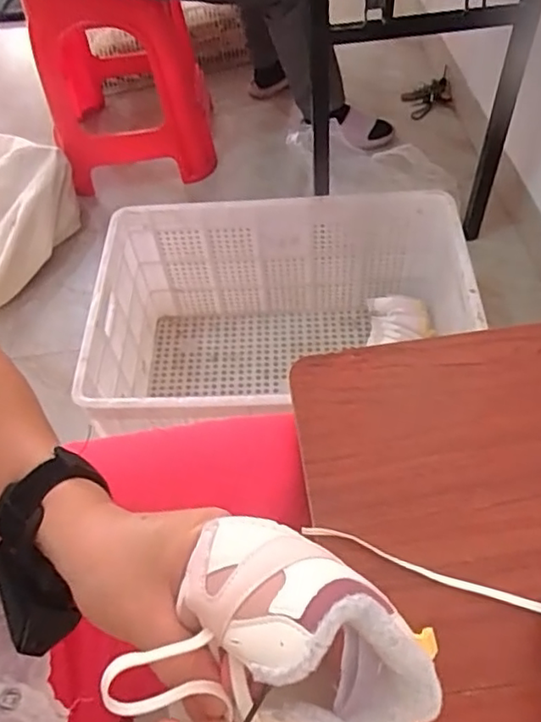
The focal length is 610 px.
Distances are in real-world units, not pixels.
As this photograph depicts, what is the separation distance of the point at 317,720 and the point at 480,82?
5.901 ft

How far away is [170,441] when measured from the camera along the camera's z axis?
0.568 m

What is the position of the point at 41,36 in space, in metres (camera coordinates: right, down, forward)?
(-0.508, -0.719, 1.329)

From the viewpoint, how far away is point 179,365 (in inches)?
48.94

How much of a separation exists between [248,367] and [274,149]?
2.267 feet

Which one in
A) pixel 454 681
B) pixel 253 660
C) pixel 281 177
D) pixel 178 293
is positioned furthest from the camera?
pixel 281 177

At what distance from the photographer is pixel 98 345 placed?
930 mm

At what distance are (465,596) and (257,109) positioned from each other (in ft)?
5.396

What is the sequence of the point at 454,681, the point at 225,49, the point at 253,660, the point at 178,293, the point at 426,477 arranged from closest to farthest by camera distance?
the point at 253,660 < the point at 454,681 < the point at 426,477 < the point at 178,293 < the point at 225,49

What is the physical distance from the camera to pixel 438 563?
0.464 metres

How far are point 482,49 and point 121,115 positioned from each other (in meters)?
1.028

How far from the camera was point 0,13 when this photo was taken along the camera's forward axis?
2.144m

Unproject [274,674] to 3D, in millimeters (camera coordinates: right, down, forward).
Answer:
(1, 116, 230)

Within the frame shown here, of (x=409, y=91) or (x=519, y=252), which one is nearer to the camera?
(x=519, y=252)

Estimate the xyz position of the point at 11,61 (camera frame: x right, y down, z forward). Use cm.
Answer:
(-90.3, -104.4, 209.5)

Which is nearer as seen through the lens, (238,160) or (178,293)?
(178,293)

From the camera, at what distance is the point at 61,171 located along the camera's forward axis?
4.626 ft

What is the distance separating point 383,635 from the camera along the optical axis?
0.240 meters

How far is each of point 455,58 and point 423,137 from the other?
0.267 m

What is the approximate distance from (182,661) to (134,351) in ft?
3.012

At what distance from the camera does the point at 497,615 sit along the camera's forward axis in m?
0.440

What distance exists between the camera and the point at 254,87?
1783mm

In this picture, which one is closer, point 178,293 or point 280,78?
point 178,293
